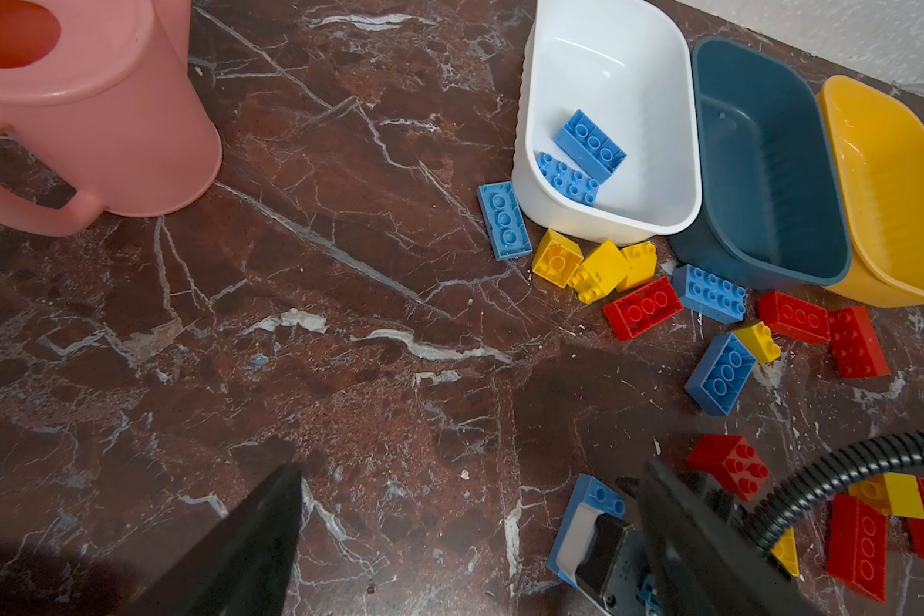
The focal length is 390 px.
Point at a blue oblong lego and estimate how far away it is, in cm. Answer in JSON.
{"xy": [724, 370], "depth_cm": 35.1}
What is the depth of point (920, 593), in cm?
35.1
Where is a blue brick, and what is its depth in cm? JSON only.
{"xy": [586, 144], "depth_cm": 37.9}
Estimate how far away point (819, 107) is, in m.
0.424
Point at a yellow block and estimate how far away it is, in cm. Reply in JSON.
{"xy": [602, 272], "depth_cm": 33.0}
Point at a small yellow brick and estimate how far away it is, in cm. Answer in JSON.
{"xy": [559, 257], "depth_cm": 33.1}
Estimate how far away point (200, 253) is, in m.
0.281
